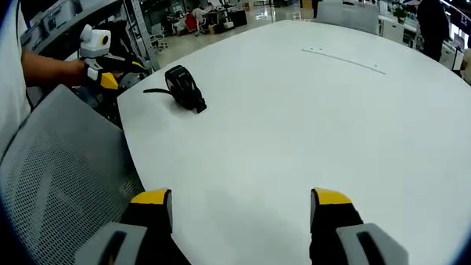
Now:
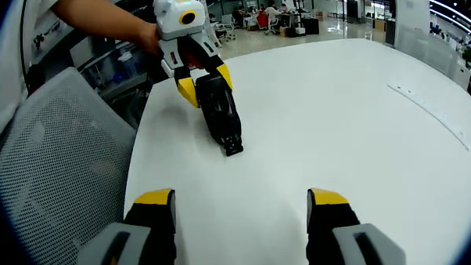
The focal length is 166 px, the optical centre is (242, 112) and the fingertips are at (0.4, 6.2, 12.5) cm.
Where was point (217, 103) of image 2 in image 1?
[184, 81]
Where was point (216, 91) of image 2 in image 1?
[183, 75]
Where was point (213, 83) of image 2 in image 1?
[178, 71]
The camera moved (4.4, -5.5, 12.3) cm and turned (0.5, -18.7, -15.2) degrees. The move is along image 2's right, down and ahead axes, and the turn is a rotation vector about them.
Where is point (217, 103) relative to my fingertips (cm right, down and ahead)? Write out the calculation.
In image 1: (184, 81)
Lens distortion: small
Without the rotation = (184, 81) rotated by (-0.5, 18.7, 15.2) degrees = (249, 78)
Disparity in x = 249 - 217 = 32 px
Pixels from centre = 249 - 242 = 7 px
Depth = (focal length · move right - pixels from centre · move ahead) / disparity = (166 · 4.4 - 7 · 12.3) / 32 = (730.4 - 86.1) / 32 = 644.3 / 32 = 20.1 cm
Right of the camera = (x - centre x) · depth / focal length = (217 - 242) · 20.1 / 166 = -3.0 cm
Down from the camera = (y - centre y) · depth / focal length = (103 - 112) · 20.1 / 166 = -1.1 cm
From the fingertips = (right, down, depth) - fingertips = (-3.0, -1.1, 20.1) - (0.4, 6.2, 12.5) = (-3.4, -7.3, 7.6) cm
Between the fingers? no
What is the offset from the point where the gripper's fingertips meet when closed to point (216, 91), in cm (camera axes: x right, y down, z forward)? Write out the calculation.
In image 1: (183, 75)
Lens distortion: too large to triangulate
Depth by eye ≈ 20.8 cm
Right of the camera ≈ -3.4 cm
Down from the camera ≈ -2.7 cm
From the fingertips = (right, down, depth) - fingertips = (-3.4, -2.7, 20.8) - (0.4, 6.2, 12.5) = (-3.8, -8.9, 8.3) cm
Between the fingers? no
